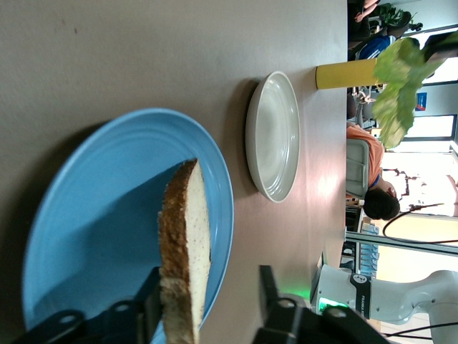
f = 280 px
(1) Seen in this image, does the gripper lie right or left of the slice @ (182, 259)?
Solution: right
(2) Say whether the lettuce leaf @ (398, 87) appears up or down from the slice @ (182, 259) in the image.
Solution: up
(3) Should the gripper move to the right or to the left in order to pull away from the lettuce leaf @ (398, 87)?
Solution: left
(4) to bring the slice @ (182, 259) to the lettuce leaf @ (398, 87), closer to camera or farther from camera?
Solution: farther
